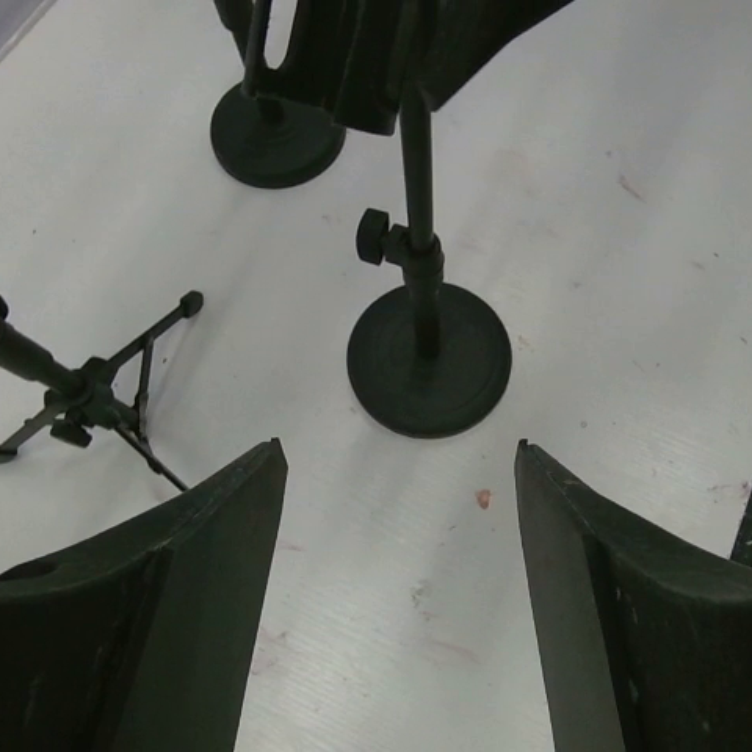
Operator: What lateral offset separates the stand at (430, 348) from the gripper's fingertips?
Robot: 0.9 centimetres to the right
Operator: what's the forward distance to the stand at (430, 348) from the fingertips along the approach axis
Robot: ~19.9 centimetres
